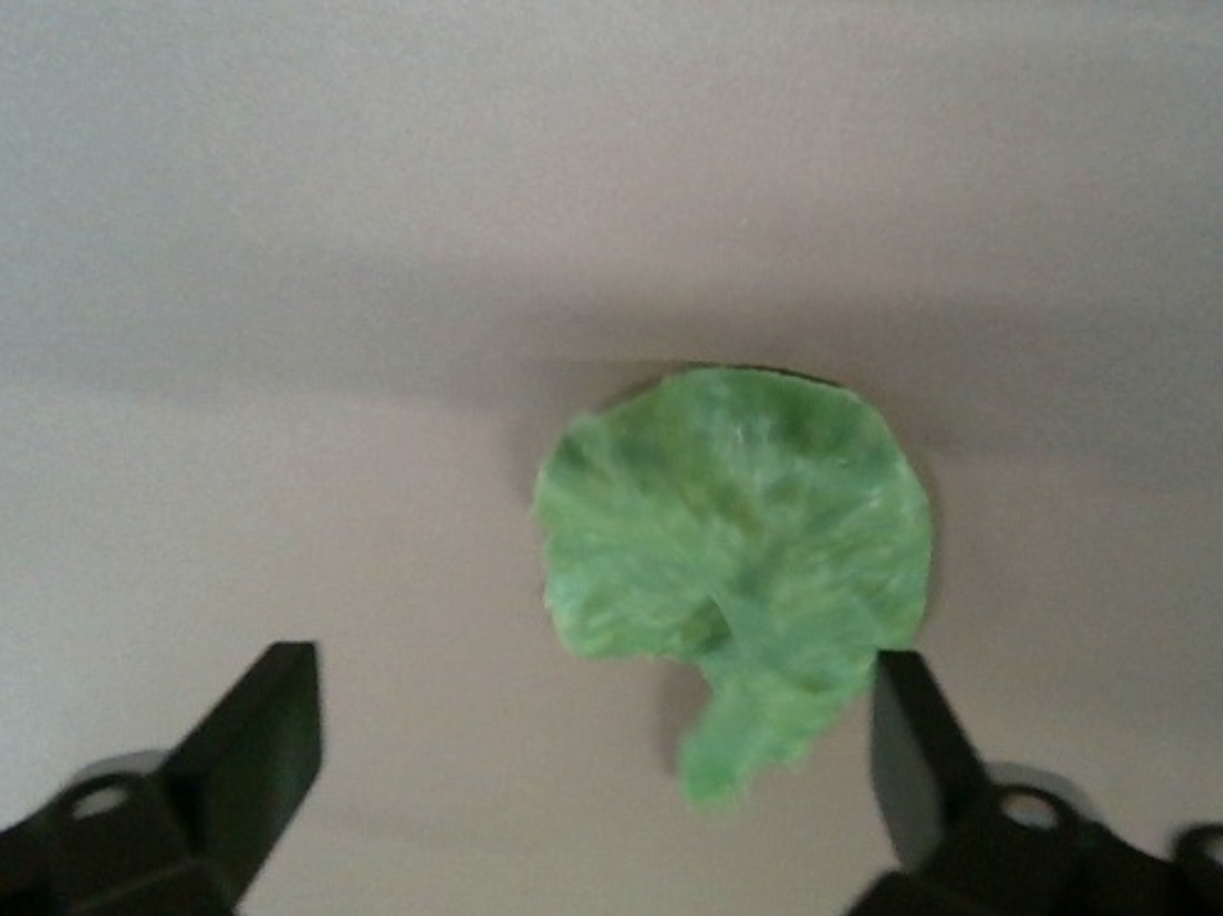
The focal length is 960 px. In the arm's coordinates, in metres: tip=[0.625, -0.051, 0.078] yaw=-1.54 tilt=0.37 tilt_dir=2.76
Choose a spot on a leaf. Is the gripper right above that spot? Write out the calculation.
Leaf: pixel (736, 518)
Where the gripper would land: (665, 459)
Gap right in the picture ≈ 0.018 m
Gap up in the picture ≈ -0.016 m
Picture right, in the arm's axes = (cos(yaw), sin(yaw)) = (cos(-1.54), sin(-1.54)) = (0.031, -1.000)
Picture up, in the arm's axes = (-sin(yaw), cos(yaw)) = (1.000, 0.031)
Move = gap right × picture right + gap up × picture up = 0.018 × (0.031, -1.000) + (-0.016) × (1.000, 0.031) = (-0.015, -0.018) m
Target = tip + move = (0.625, -0.051) + (-0.015, -0.018) = (0.610, -0.069) m
Distance to move = √((-0.015)² + (-0.018)²) = 0.023 m
Lined up (within 0.02 m)? 0.023 ≥ 0.02, so no
